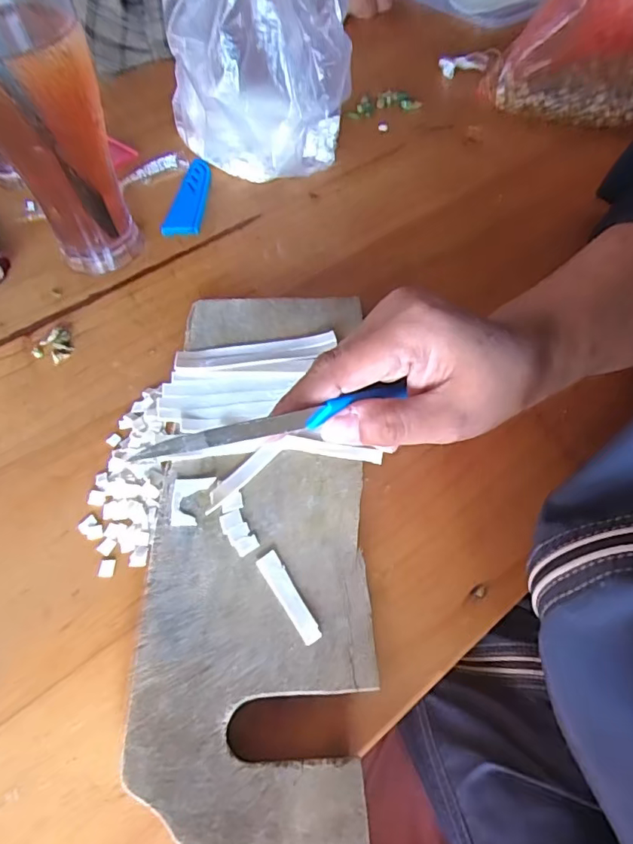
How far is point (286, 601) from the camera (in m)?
0.221
